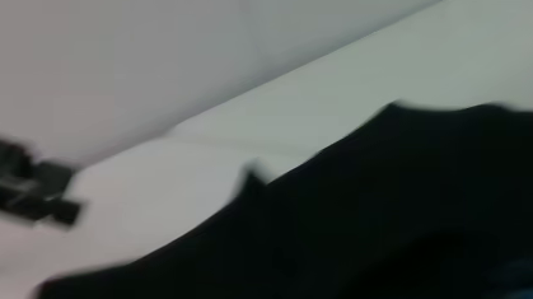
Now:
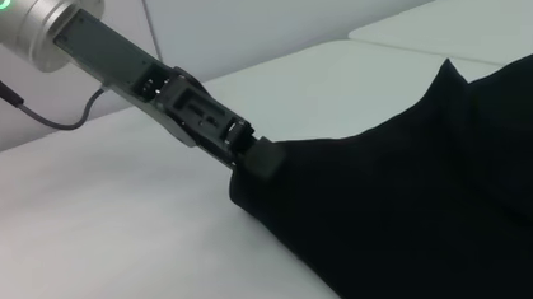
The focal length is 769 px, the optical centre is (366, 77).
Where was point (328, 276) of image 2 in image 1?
out of view
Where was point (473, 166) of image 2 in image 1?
[270, 272]
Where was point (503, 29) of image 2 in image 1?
[313, 117]
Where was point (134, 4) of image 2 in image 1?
out of view
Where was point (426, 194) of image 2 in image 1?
out of view
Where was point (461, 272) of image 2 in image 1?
out of view
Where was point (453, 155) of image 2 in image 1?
[251, 263]
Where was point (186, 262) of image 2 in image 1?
out of view
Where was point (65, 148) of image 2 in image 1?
out of view
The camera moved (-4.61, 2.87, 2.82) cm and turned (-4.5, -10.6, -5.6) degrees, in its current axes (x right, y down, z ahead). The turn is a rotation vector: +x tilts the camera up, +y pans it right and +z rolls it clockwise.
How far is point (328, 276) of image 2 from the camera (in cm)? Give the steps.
In image 1: out of view, so can't triangulate
Depth by eye ≈ 39.2 cm
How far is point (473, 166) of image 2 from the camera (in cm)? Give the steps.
In image 1: (270, 272)
Lens distortion: small
Corrected for the turn = (270, 272) rotated by (4.5, 10.6, 5.6) degrees = (398, 204)
Shift in x = 398 − 473 = -75 px
Pixels from centre = 398 − 366 = 32 px
Depth = (focal length × move right − pixels from centre × move ahead) ÷ shift = (769 × (-4.61) − 32 × 2.82) ÷ (-75) = (-3545.09 − 90.24) ÷ (-75) = -3635.33 ÷ (-75) = 48.5 cm
